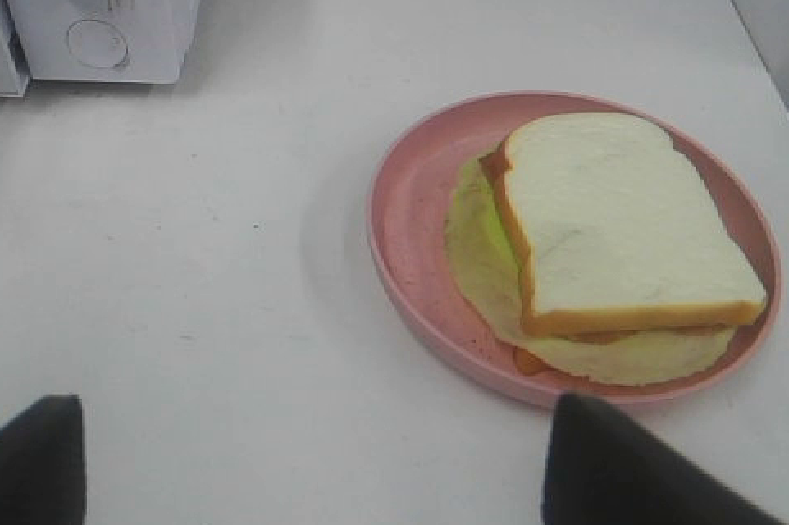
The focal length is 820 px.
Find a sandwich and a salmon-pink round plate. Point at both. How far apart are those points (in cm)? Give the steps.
Sandwich: at (592, 251), depth ≈ 38.9 cm
Salmon-pink round plate: at (414, 181), depth ≈ 47.1 cm
Offset across the image ≈ 8.4 cm
Depth offset = 47.1 − 38.9 = 8.2 cm
Distance = √(offset across the image² + depth offset²) = √(8.4² + 8.2²) = 11.7 cm
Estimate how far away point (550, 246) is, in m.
0.39
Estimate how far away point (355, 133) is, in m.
0.51
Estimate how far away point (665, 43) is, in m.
0.58
